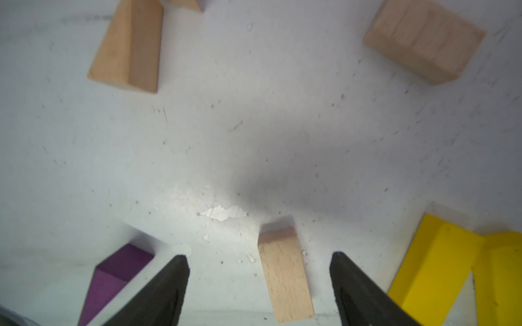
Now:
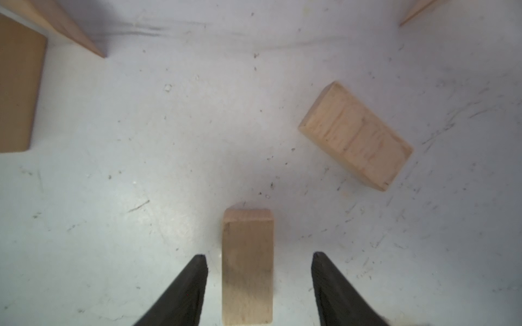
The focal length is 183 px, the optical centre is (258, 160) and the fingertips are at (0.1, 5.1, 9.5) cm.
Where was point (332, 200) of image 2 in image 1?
[400, 102]
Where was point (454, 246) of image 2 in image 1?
out of view
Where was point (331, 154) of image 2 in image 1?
[397, 60]
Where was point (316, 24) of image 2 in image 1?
out of view
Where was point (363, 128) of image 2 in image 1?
[430, 20]
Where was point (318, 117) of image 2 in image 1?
[385, 18]
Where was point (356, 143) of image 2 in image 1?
[423, 36]
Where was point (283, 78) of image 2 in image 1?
out of view
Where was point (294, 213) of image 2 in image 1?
[365, 119]
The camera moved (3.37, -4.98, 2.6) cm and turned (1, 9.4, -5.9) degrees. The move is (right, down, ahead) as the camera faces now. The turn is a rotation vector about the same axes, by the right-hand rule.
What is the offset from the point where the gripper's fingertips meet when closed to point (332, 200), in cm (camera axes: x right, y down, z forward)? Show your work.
Match in image 1: (400, 102)
Lens distortion: small, but non-square pixels can throw off triangulation
Depth by eye ~ 11.8 cm
Right of the camera ~ 4.8 cm
Down from the camera ~ 2.4 cm
Offset = (right, down, depth) - fingertips = (4.8, 2.4, 11.8) - (0.1, 5.1, 9.5) = (4.7, -2.7, 2.3) cm
Between the fingers? no
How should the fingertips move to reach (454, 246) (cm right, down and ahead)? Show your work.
Match in image 1: out of view, so can't triangulate
Depth by eye ~ 13.0 cm
Right of the camera ~ 14.0 cm
Down from the camera ~ 5.7 cm
Offset = (right, down, depth) - fingertips = (14.0, 5.7, 13.0) - (0.1, 5.1, 9.5) = (13.9, 0.6, 3.5) cm
Between the fingers? no
